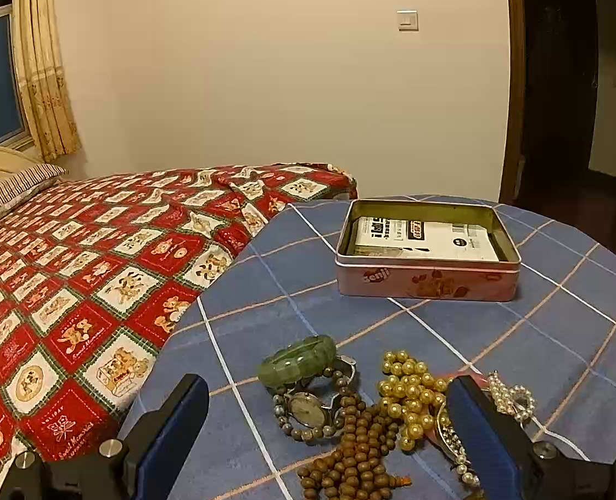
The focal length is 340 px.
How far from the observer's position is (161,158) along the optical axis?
6.827 feet

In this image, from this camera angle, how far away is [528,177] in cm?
239.4

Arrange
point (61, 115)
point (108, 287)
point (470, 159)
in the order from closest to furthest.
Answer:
point (108, 287), point (470, 159), point (61, 115)

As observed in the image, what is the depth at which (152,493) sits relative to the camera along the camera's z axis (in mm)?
58

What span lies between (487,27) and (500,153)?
0.58 meters

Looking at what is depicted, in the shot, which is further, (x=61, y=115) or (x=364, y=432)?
(x=61, y=115)

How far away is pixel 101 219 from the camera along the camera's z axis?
724 mm

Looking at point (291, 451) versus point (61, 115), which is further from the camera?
point (61, 115)

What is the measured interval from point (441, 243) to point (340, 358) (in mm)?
244

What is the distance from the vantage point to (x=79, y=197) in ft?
3.22

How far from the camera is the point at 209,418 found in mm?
229

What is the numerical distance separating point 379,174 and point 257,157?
2.198 feet

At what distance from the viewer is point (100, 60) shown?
1.77 metres

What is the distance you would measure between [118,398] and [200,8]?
77.26 inches

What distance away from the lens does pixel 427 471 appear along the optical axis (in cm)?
17.7

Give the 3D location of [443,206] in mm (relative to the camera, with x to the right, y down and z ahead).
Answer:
(184, -62, 435)

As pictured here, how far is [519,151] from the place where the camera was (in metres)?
1.26

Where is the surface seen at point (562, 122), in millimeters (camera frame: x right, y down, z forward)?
(2176, -1197, 2181)

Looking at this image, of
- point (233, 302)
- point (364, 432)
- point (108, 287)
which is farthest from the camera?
point (108, 287)

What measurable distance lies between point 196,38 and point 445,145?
1.45 metres

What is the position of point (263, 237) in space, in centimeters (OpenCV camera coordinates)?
(-6.1, -1.8, 46.8)

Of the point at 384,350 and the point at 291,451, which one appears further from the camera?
the point at 384,350

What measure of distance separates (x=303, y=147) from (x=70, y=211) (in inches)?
45.51
